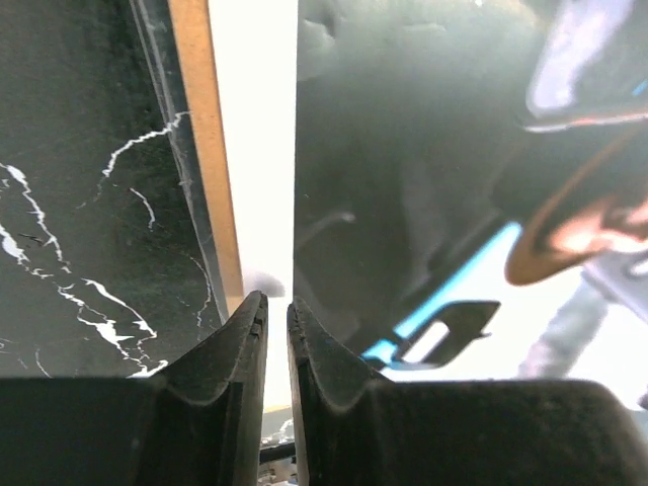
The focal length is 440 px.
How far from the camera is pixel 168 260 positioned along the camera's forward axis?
0.136 meters

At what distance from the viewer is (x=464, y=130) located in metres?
0.121

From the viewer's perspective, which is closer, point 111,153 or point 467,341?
point 111,153

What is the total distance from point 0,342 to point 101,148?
0.308ft

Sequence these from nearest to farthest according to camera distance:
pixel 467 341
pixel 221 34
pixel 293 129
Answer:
pixel 221 34 < pixel 293 129 < pixel 467 341

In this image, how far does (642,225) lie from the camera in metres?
0.172

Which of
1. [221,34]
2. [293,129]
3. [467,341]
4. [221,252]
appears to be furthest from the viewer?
[467,341]

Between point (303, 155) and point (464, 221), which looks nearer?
point (303, 155)

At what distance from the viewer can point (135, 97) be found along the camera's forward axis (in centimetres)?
9.4

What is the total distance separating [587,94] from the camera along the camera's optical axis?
123mm

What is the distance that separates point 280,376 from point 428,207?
9.9cm

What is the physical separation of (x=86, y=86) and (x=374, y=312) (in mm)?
125

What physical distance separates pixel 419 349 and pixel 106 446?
18.4 cm

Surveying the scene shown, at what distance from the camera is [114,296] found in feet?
0.464

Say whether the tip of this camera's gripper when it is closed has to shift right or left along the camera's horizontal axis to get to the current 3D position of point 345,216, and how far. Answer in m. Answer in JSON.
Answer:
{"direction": "right", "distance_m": 0.023}

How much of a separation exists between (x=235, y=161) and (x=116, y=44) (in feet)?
0.125

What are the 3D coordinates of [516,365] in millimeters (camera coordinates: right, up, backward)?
(98, -62, -232)

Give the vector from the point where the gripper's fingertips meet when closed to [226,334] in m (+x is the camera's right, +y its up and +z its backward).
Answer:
(-0.006, -0.002, 0.048)

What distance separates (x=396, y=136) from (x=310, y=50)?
0.111 feet

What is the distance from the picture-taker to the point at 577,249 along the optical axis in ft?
0.571

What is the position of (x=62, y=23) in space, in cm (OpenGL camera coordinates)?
(-5.0, 4.2, -7.9)

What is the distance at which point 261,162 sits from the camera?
114mm

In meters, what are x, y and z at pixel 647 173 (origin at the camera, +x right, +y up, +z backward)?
(0.105, 0.023, -0.152)

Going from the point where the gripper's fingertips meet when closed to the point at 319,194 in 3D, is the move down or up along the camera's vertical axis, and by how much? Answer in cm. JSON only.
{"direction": "up", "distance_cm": 3.3}

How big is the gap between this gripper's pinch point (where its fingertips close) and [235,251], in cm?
2.3

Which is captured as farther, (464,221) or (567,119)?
(464,221)

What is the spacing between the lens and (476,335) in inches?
7.99
